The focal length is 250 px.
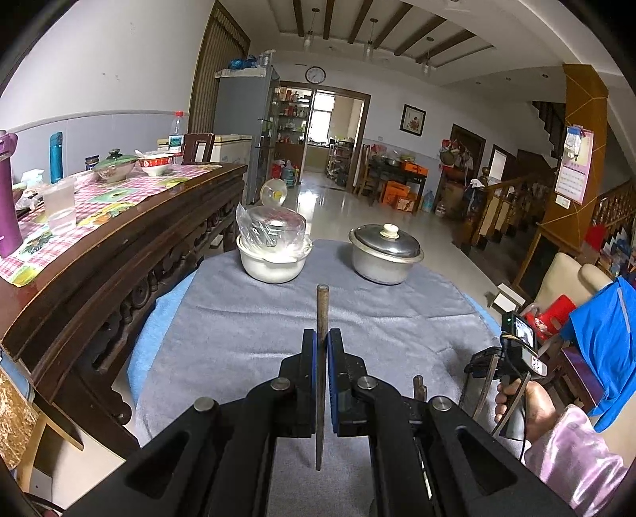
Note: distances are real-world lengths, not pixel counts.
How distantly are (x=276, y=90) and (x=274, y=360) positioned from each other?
12.554ft

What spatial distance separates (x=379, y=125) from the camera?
4.028 metres

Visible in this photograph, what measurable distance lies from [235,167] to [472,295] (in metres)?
2.187

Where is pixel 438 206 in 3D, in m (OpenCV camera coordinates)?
(2.513, -1.371, 4.514)

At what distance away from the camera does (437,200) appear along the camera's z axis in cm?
461.6

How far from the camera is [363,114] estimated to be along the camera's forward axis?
12.951 ft

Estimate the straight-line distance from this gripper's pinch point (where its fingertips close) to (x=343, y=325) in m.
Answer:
0.373

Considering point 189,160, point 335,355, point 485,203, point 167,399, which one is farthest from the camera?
point 485,203

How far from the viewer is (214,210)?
0.692 meters

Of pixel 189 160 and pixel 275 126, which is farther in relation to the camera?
pixel 275 126

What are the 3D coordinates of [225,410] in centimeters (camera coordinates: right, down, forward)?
(-3.1, 4.6, 6.9)

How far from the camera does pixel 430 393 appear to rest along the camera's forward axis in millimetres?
363

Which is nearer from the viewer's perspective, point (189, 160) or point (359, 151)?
point (189, 160)

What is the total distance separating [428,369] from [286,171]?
4.272 metres

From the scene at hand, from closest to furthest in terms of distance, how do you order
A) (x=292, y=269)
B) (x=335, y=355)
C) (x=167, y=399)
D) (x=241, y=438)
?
(x=241, y=438) < (x=335, y=355) < (x=167, y=399) < (x=292, y=269)

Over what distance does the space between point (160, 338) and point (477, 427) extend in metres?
0.458

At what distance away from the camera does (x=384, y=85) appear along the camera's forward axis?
357.0 centimetres

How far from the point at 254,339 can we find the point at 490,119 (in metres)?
6.287

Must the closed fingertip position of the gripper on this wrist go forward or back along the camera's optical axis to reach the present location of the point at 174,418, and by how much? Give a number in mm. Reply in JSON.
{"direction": "forward", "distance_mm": 121}

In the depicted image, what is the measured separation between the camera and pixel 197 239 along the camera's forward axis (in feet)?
2.083

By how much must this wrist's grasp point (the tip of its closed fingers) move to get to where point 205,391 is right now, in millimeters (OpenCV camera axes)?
(-167, 143, 176)

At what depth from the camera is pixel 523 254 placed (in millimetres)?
2187

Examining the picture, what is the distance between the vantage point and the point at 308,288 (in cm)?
58.8

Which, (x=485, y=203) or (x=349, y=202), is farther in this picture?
(x=349, y=202)

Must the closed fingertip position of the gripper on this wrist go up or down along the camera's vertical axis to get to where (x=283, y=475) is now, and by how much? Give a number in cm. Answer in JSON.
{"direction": "down", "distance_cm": 21.8}

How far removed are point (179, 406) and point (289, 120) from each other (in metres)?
4.939

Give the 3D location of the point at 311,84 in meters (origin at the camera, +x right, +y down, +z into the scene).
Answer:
(-0.124, -3.562, 3.606)
